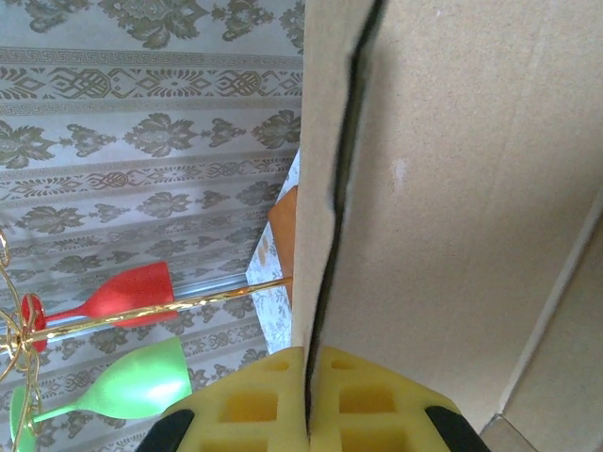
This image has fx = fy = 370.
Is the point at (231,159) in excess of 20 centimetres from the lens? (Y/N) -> Y
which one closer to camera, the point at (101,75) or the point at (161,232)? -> the point at (101,75)
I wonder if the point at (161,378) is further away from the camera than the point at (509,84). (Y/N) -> Y
